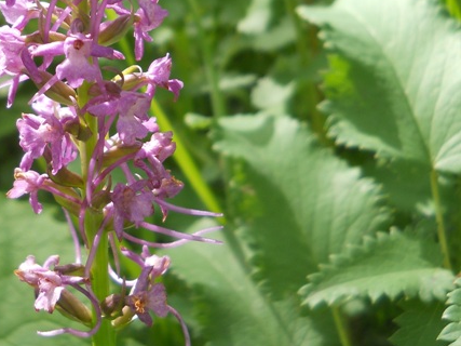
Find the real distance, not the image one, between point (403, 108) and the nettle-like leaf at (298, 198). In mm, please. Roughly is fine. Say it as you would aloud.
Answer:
thirty-five millimetres
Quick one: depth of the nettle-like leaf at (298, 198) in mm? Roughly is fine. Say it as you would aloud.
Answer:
three hundred thirty-nine millimetres
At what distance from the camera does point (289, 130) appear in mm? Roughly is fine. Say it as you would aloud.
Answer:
three hundred forty-nine millimetres
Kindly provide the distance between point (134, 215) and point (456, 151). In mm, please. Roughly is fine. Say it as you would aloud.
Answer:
eighty-nine millimetres
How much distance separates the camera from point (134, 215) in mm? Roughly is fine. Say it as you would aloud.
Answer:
two hundred seventy-nine millimetres
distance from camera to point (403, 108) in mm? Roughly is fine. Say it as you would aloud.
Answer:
three hundred thirty-five millimetres
